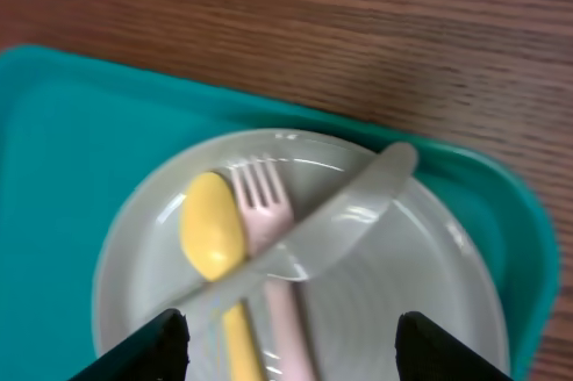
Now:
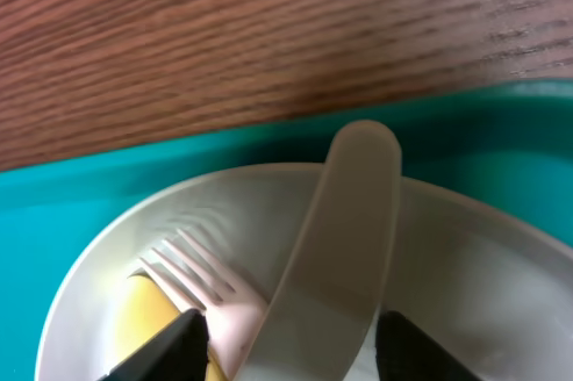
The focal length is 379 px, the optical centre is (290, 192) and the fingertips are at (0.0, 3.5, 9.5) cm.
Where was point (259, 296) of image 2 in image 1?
[292, 210]
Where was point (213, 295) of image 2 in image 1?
[265, 200]
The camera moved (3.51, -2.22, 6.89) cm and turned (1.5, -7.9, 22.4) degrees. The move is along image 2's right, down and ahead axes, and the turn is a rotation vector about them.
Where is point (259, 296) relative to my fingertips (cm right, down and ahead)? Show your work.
In image 1: (292, 210)
Lens distortion: small
Corrected for the turn = (292, 210) rotated by (-1.5, 7.9, -22.4) degrees = (352, 208)
Parallax in x = 352 - 259 = 93 px
Pixels from centre = 352 - 290 = 62 px
Depth = (focal length · move right - pixels from centre · move ahead) / parallax = (379 · 3.51 - 62 · 6.89) / 93 = (1330.29 - 427.18) / 93 = 903.11 / 93 = 9.7 cm
Right of the camera = (x - centre x) · depth / focal length = (259 - 290) · 9.7 / 379 = -0.8 cm
Down from the camera = (y - centre y) · depth / focal length = (296 - 192) · 9.7 / 379 = 2.7 cm
Offset = (right, down, depth) - fingertips = (-0.8, 2.7, 9.7) - (0.0, 3.5, 9.5) = (-0.8, -0.8, 0.2) cm
Between the fingers? maybe
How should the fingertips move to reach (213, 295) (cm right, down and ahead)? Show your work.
In image 1: (265, 200)
Lens distortion: small
Corrected for the turn = (265, 200) rotated by (-1.5, 7.9, -22.4) degrees = (323, 209)
Parallax in x = 323 - 213 = 110 px
Pixels from centre = 323 - 290 = 33 px
Depth = (focal length · move right - pixels from centre · move ahead) / parallax = (379 · 3.51 - 33 · 6.89) / 110 = (1330.29 - 227.37) / 110 = 1102.92 / 110 = 10.0 cm
Right of the camera = (x - centre x) · depth / focal length = (213 - 290) · 10.0 / 379 = -2.0 cm
Down from the camera = (y - centre y) · depth / focal length = (295 - 192) · 10.0 / 379 = 2.7 cm
Offset = (right, down, depth) - fingertips = (-2.0, 2.7, 10.0) - (0.0, 3.5, 9.5) = (-2.0, -0.8, 0.5) cm
Between the fingers? maybe
